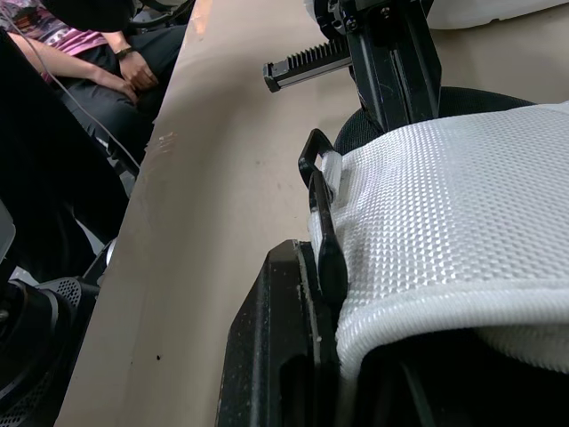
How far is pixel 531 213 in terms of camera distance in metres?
0.062

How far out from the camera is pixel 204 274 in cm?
17.0

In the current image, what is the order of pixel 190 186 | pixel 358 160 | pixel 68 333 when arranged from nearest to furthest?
pixel 358 160
pixel 190 186
pixel 68 333

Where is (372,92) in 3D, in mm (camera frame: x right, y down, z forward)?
(32, -45, 130)

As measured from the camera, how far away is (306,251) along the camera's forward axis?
73 millimetres

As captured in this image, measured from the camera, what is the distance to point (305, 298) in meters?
0.063

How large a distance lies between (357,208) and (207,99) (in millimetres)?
240

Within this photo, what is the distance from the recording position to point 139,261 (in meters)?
0.189

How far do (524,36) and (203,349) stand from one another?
25.3 centimetres

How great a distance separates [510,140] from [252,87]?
0.227 metres

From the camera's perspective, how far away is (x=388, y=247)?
0.065m

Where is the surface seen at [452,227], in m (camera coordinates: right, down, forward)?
(0.030, 0.002, 0.063)

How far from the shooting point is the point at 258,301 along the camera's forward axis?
6.5 cm

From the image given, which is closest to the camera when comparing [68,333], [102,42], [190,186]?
[190,186]

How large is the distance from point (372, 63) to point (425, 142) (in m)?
0.057

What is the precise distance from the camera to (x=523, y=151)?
0.251 feet

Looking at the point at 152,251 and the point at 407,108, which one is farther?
the point at 152,251

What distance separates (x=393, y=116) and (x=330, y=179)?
0.049m

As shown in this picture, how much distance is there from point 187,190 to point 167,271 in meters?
0.059

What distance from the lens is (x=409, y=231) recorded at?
0.216ft

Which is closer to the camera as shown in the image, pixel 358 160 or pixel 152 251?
pixel 358 160

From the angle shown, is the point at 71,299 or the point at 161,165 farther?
the point at 71,299

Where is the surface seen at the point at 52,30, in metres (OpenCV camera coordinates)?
(-0.715, -0.563, 1.056)
